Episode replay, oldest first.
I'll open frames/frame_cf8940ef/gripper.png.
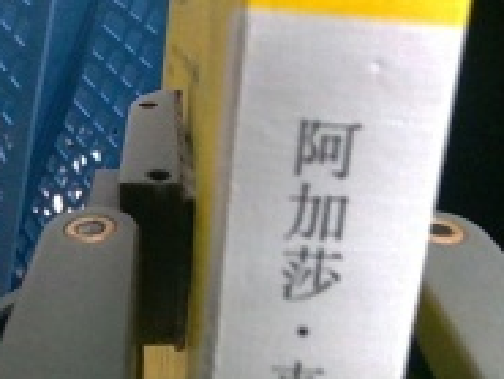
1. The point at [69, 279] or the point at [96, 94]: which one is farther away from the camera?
point at [96, 94]
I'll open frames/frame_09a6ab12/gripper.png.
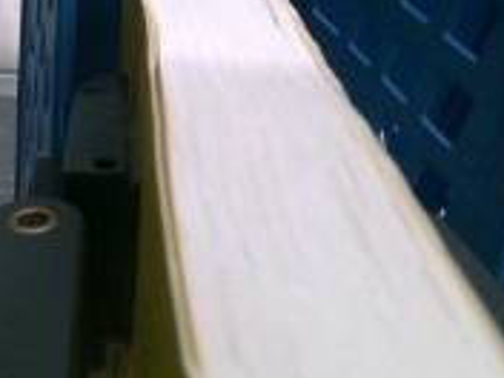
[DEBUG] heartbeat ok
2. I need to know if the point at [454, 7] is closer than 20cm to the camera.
yes
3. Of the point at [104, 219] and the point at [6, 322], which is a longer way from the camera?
point at [104, 219]
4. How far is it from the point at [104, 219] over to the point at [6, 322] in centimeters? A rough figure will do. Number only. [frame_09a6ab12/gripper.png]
3
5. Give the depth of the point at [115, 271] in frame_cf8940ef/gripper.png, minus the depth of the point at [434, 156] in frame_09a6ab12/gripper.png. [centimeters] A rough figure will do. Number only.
-7
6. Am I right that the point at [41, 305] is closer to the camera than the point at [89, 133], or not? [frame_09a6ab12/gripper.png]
yes
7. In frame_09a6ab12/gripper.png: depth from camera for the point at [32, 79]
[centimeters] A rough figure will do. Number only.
16
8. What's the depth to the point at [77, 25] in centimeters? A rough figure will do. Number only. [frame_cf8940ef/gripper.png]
37
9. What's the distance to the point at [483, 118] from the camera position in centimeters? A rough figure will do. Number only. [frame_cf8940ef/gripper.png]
126
